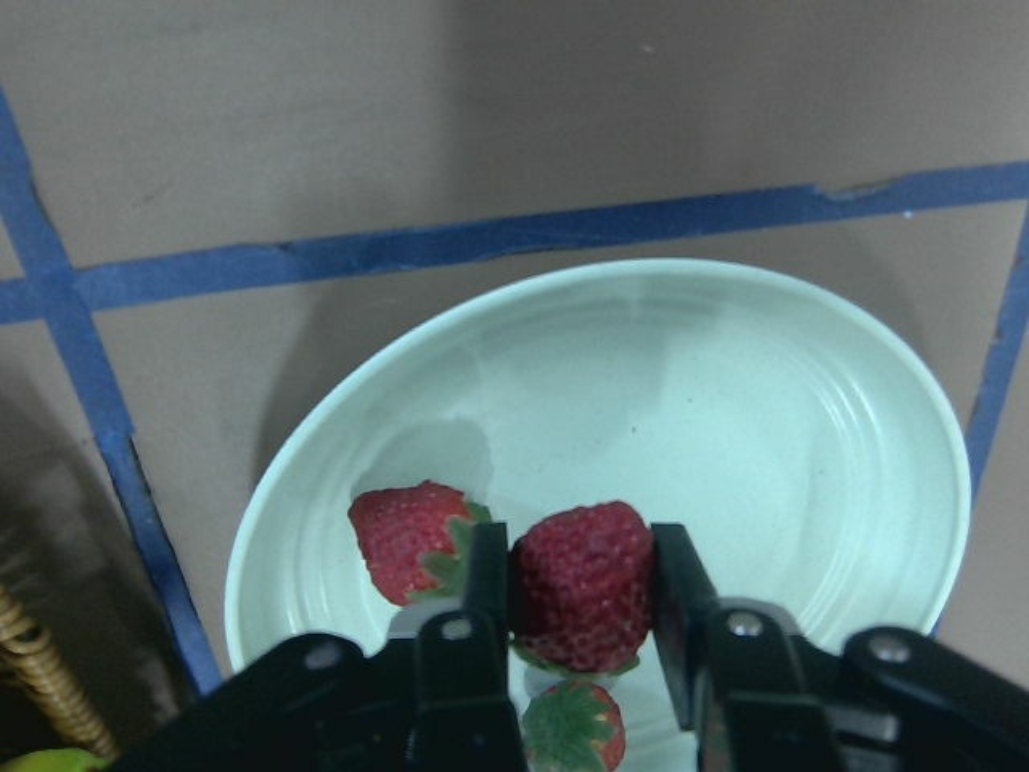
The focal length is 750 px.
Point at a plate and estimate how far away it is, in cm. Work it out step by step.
Position in the image: (727, 398)
Endpoints: (269, 469), (963, 448)
Size in pixels = sqrt((963 - 269)^2 + (469 - 448)^2) = 694 px
Actual size: about 16.8 cm
Depth = focal length * actual size / size in pixels = 750 * 16.8 / 694 = 18.2 cm
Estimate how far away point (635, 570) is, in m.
0.14
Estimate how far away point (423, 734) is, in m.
0.08
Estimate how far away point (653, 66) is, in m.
0.16
